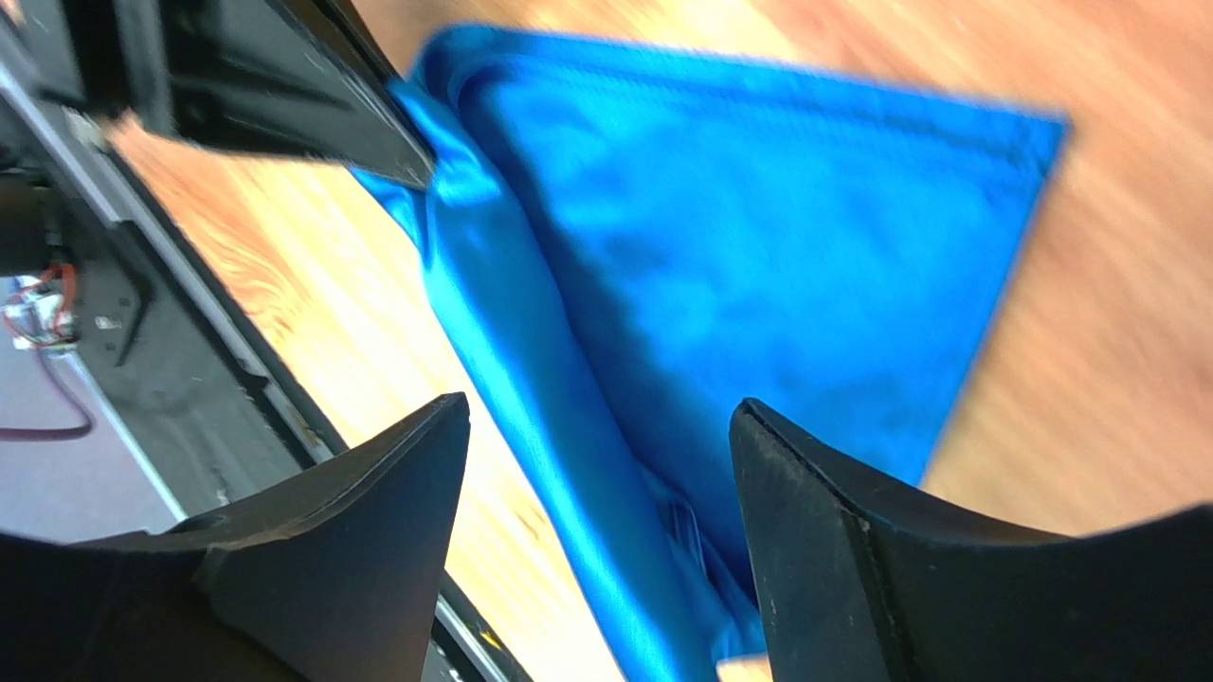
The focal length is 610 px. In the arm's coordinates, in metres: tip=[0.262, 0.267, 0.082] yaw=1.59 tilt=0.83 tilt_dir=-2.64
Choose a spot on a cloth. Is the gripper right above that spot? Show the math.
Cloth: pixel (714, 230)
Where the gripper would land: (689, 357)
Offset right in the image ~ 0.008 m
Offset up in the image ~ 0.043 m
Image right, in the arm's axes = (cos(yaw), sin(yaw)) = (cos(1.59), sin(1.59)) = (-0.019, 1.000)
Image up, in the arm's axes = (-sin(yaw), cos(yaw)) = (-1.000, -0.019)
Move = offset right * image right + offset up * image up = 0.008 * (-0.019, 1.000) + 0.043 * (-1.000, -0.019) = (-0.043, 0.007) m
Target = tip + move = (0.262, 0.267) + (-0.043, 0.007) = (0.219, 0.274) m
Length of the move = sqrt((-0.043)**2 + 0.007**2) = 0.044 m
Lined up (within 0.02 m)? 0.044 >= 0.02, so no
